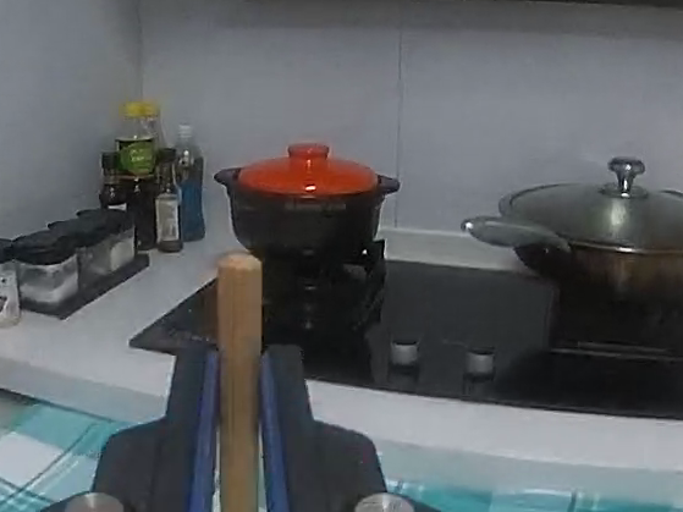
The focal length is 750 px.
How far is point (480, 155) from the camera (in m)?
1.18
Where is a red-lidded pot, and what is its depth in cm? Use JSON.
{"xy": [303, 204], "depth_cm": 93.7}
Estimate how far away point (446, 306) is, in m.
0.99
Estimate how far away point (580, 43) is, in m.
1.08
